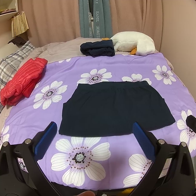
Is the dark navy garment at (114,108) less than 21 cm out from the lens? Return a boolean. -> false
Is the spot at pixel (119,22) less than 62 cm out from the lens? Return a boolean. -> false
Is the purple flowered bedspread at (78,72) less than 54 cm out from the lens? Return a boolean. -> false
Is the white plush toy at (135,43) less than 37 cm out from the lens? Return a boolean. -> false
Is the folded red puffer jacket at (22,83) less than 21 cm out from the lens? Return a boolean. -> false
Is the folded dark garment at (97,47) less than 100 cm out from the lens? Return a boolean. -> true
